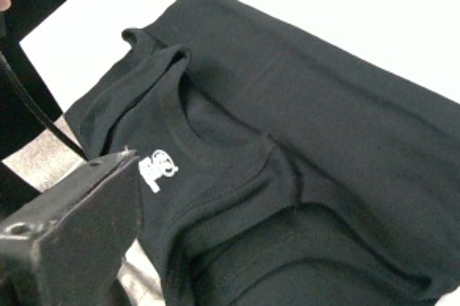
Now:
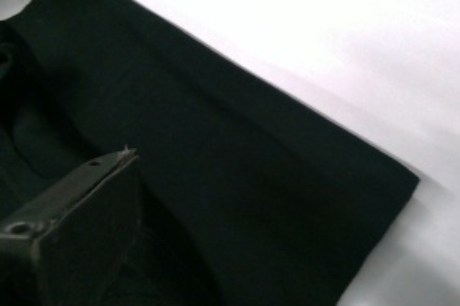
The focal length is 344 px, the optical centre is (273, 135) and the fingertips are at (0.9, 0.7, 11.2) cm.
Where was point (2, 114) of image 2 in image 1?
[182, 99]
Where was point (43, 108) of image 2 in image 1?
[202, 96]
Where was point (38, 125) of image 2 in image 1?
[207, 108]
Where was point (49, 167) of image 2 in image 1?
[218, 141]
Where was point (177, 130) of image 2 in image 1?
[326, 113]
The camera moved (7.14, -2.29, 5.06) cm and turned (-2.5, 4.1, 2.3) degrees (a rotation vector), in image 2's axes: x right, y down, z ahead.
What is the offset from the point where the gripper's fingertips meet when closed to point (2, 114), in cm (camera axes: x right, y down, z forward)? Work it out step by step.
Same point in image 1: (182, 99)
Lens distortion: small
Corrected for the turn = (182, 99) rotated by (2.5, -4.1, -2.3) degrees = (153, 87)
Shift in x = 153 - 2 = 151 px
Pixels from centre = 153 - 273 = -120 px
Depth = (focal length × move right - pixels from centre × move ahead) / shift = (344 × 7.14 - (-120) × 5.06) / 151 = (2456.16 - (-607.2)) / 151 = 3063.36 / 151 = 20.3 cm
Right of the camera ≈ -16.2 cm
Down from the camera ≈ -1.3 cm
Offset = (right, down, depth) - fingertips = (-16.2, -1.3, 20.3) - (0.9, 0.7, 11.2) = (-17.1, -2.0, 9.1) cm
Between the fingers? no
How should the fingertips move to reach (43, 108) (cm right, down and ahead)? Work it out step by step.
Same point in image 1: (202, 96)
Lens distortion: small
Corrected for the turn = (202, 96) rotated by (2.5, -4.1, -2.3) degrees = (174, 83)
Shift in x = 174 - 43 = 131 px
Pixels from centre = 174 - 273 = -99 px
Depth = (focal length × move right - pixels from centre × move ahead) / shift = (344 × 7.14 - (-99) × 5.06) / 131 = (2456.16 - (-500.94)) / 131 = 2957.1 / 131 = 22.6 cm
Right of the camera ≈ -15.3 cm
Down from the camera ≈ -1.8 cm
Offset = (right, down, depth) - fingertips = (-15.3, -1.8, 22.6) - (0.9, 0.7, 11.2) = (-16.2, -2.5, 11.4) cm
Between the fingers? no
